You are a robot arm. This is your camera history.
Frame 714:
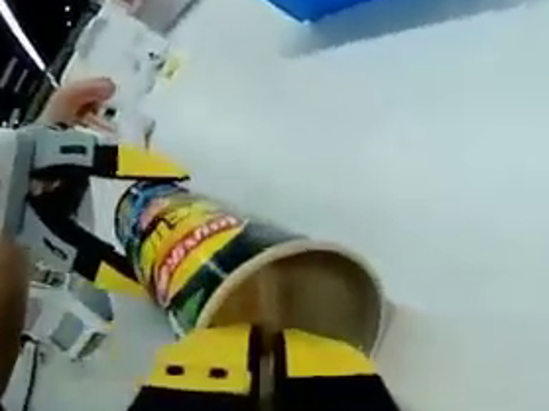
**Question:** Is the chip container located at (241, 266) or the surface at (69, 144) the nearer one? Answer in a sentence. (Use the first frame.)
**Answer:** Between the chip container located at (241, 266) and the surface at (69, 144), the one more in the foreground is the chip container located at (241, 266).

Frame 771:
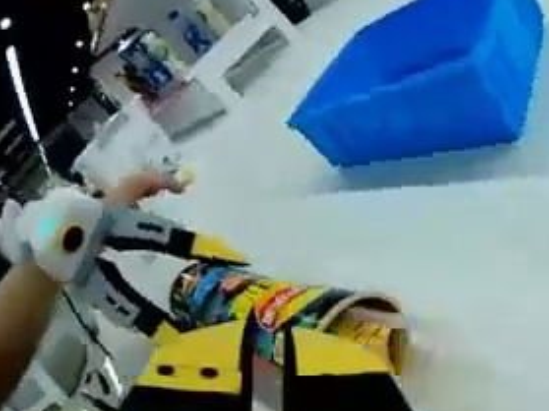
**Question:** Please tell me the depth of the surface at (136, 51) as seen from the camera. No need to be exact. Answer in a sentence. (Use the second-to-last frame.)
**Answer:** The surface at (136, 51) lies at roughly 1.09 m from the camera.

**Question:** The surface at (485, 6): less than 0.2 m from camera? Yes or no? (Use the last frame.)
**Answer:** no

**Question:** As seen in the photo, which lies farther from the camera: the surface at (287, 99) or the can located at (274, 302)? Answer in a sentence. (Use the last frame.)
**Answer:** Out of the surface at (287, 99) and the can located at (274, 302), the one further from the camera is the surface at (287, 99).

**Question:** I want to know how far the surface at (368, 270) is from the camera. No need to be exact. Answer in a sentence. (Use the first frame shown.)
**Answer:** The estimated depth of the surface at (368, 270) from the camera is 0.12 m.

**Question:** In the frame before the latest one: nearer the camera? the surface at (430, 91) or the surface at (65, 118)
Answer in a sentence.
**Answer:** Checking the surface at (430, 91) against the surface at (65, 118), the one with less depth is the surface at (430, 91).

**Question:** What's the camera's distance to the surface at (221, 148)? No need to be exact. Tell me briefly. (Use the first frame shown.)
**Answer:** The surface at (221, 148) sits 0.36 m from the camera.

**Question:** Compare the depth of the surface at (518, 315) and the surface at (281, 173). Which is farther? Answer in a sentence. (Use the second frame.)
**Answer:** Of the pair the surface at (518, 315) and the surface at (281, 173), the one farther out is the surface at (281, 173).

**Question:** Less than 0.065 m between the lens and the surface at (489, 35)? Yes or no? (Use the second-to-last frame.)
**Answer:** no

